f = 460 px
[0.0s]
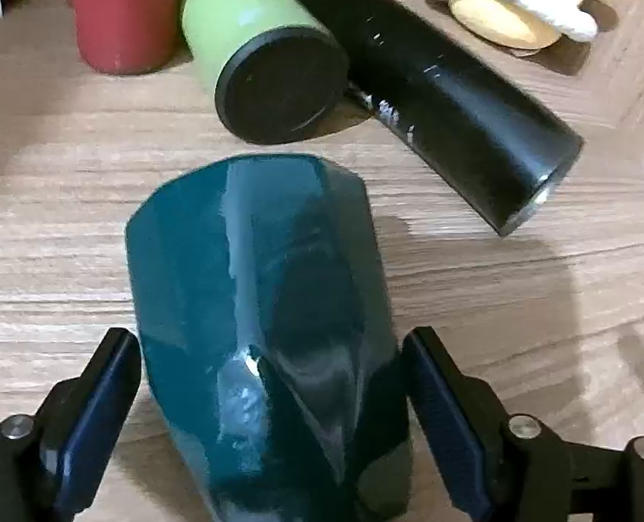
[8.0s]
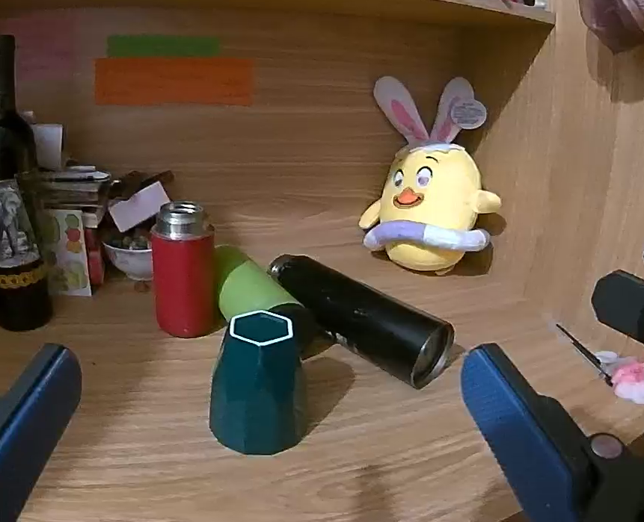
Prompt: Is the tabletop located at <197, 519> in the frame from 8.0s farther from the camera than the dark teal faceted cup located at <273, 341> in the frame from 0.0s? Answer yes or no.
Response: yes

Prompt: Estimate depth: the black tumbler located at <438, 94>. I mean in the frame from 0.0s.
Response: roughly 20.3 centimeters

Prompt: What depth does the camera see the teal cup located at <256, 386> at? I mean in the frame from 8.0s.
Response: roughly 29.2 centimeters

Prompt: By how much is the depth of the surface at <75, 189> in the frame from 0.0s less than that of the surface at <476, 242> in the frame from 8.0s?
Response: 38.9 centimeters

